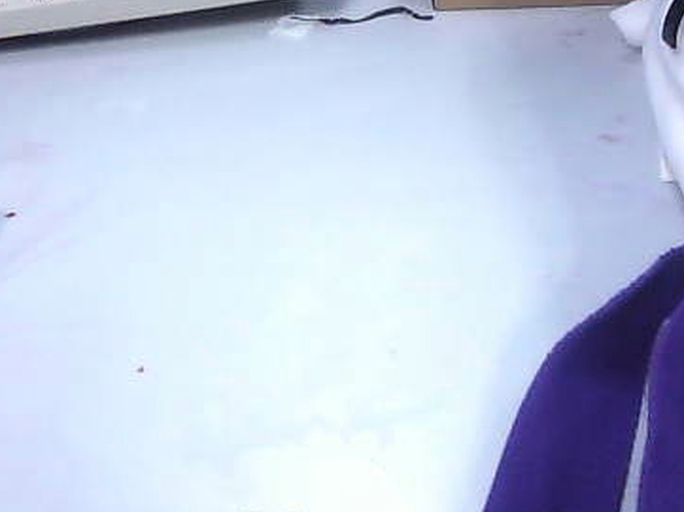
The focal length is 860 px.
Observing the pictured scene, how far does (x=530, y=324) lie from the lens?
28.7 cm

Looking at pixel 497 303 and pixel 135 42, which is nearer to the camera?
pixel 497 303

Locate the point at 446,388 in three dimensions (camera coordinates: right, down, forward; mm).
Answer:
(33, 41, 273)

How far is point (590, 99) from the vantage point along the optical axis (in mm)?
375

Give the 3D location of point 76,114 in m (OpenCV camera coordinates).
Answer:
(-0.132, -0.071, 0.427)

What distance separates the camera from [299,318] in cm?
30.4

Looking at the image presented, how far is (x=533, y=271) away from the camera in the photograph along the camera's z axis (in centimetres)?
30.5

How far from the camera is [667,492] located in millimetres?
199

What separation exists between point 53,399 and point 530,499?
0.159 m

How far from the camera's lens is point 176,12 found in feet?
1.490

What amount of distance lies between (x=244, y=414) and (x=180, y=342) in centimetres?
4.2

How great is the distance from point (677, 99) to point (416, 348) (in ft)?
0.443

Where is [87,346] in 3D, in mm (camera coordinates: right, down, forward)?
(-90, 32, 307)

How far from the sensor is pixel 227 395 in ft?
0.929

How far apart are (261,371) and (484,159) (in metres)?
0.134

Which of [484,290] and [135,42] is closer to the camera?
[484,290]

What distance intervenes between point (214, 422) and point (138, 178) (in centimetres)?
14.3

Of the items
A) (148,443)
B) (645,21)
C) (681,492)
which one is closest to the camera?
(681,492)

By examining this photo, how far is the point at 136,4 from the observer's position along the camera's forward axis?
450mm

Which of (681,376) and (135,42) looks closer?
(681,376)

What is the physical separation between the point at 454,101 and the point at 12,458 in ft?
0.770

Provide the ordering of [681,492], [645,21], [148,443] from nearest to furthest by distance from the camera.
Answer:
[681,492] → [148,443] → [645,21]

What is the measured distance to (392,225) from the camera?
332 mm
